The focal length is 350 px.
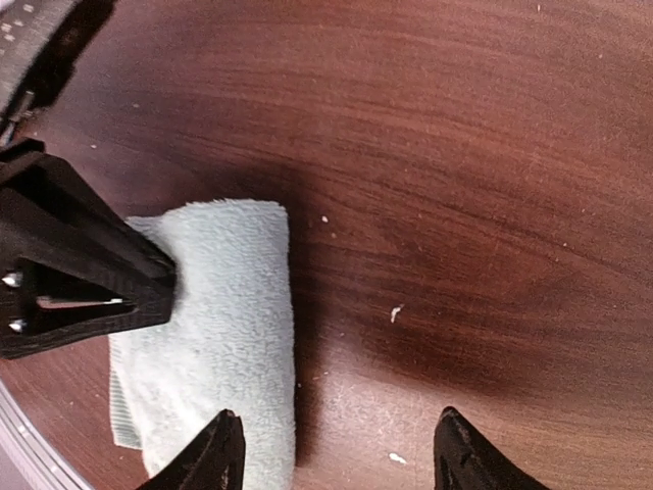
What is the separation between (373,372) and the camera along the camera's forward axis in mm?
139

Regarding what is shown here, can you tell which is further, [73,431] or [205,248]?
[73,431]

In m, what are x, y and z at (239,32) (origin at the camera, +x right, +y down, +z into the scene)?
(-0.052, -0.118, 0.165)

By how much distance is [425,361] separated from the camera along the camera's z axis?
13.3 centimetres

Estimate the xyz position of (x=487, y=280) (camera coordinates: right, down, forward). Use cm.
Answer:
(6.2, 1.5, 12.7)

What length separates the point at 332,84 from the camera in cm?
14.8

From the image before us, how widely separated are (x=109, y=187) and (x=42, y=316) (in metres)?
0.113

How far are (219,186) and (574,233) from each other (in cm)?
16.3

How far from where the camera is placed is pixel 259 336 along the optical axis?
0.400 feet

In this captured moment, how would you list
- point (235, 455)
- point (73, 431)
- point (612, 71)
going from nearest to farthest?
point (235, 455)
point (612, 71)
point (73, 431)

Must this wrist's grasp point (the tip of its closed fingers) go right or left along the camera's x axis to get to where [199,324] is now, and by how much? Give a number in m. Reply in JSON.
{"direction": "left", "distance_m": 0.051}

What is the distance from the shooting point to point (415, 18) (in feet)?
0.453

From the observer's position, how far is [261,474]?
0.120m

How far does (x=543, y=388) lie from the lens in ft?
0.386

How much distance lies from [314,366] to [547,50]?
0.589ft

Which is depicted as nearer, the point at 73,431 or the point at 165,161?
the point at 165,161

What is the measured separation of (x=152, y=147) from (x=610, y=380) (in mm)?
264

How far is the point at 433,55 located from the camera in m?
0.135

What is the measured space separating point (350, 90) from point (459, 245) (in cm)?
8.3

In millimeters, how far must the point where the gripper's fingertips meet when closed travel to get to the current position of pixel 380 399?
51

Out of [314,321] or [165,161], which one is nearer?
[314,321]

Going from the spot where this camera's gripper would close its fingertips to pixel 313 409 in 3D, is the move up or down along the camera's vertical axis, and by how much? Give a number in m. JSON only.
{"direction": "down", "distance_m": 0.022}

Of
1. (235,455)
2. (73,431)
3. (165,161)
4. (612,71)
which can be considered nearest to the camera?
(235,455)

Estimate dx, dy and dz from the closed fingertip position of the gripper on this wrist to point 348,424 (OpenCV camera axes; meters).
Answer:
(0.006, 0.027, 0.049)

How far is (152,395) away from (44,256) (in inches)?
3.18

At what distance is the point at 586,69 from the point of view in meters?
0.114

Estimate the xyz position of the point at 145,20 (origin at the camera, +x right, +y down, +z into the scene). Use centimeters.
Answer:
(-13.6, -16.2, 19.2)
